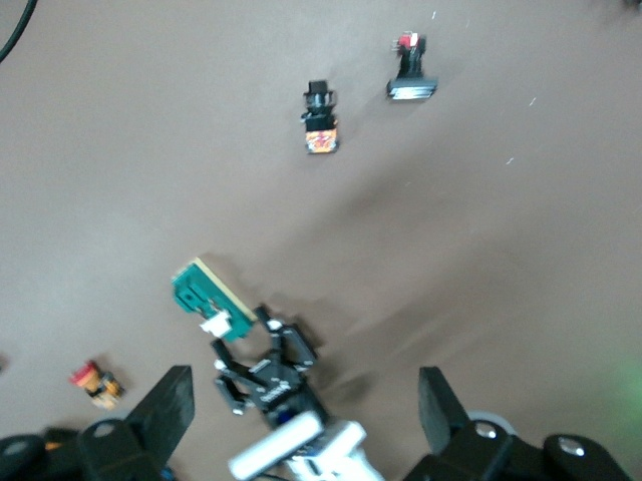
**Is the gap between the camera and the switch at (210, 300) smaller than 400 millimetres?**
No.

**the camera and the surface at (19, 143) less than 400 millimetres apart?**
No.

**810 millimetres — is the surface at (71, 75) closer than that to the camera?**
Yes.

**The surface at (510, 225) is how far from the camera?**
The depth is 483 millimetres.

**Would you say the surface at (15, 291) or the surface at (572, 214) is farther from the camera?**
My answer is the surface at (15, 291).

